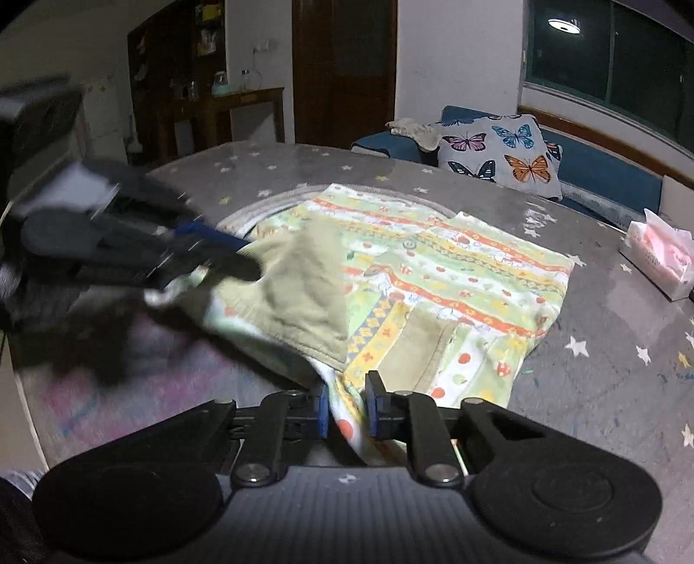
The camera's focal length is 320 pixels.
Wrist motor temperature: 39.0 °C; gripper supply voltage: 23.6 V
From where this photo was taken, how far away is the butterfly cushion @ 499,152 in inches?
Roughly 49.9 inches
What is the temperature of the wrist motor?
39.0 °C
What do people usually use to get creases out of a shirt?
An iron
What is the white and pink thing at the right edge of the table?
A pack of tissues
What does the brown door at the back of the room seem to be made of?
The door seems to be made of wood.
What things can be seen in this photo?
There is a table with a star pattern, a colorful patterned cloth, black grippers, a blue sofa, a pillow with butterflies, a pack of tissues, a door and a window.
